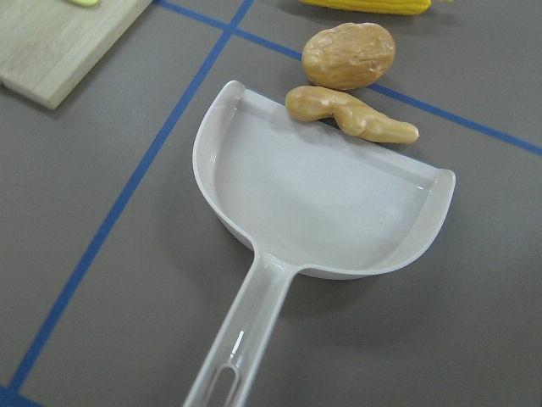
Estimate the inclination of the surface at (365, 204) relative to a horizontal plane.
0 deg
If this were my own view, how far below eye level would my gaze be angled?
68 deg
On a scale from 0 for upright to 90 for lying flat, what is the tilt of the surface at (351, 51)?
70 deg
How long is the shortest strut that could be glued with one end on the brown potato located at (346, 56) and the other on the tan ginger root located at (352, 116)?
12 mm
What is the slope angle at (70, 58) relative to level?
1 deg
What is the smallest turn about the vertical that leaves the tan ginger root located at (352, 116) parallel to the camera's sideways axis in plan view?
19 deg
